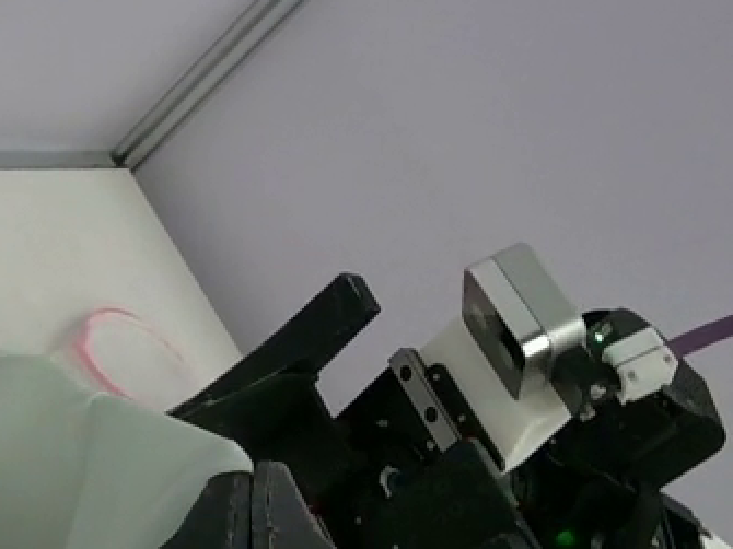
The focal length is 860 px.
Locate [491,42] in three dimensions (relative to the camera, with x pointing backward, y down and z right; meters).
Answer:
(-0.871, -0.219, 0.116)

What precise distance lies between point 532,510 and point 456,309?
1.752 feet

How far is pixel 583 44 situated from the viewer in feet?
2.759

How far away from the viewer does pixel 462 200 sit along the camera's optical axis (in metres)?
0.897

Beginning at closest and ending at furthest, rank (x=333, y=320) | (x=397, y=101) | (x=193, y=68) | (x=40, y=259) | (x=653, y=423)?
(x=333, y=320) → (x=653, y=423) → (x=40, y=259) → (x=397, y=101) → (x=193, y=68)

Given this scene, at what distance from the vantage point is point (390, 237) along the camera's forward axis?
3.050 ft

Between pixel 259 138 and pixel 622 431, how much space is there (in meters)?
0.689

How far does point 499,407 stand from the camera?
31.2 cm

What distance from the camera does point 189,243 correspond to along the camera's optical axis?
1023 millimetres

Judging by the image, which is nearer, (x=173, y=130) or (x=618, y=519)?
(x=618, y=519)

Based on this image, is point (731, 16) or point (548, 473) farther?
point (731, 16)

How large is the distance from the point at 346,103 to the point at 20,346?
1.408 feet

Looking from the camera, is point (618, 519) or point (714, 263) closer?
point (618, 519)

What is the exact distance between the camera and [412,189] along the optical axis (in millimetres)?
915

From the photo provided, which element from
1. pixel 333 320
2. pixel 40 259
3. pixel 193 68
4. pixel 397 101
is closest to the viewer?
pixel 333 320

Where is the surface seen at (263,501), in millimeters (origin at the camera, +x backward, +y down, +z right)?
(-117, 32, -14)

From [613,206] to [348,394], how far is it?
1.100ft

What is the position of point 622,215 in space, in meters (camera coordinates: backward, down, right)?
(-0.842, -0.052, 0.234)

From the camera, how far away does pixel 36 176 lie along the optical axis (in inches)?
33.87

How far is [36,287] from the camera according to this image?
30.15 inches

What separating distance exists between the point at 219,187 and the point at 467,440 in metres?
0.741

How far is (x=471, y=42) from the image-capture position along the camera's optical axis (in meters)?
0.879

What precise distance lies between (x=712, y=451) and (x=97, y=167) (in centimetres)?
78.4
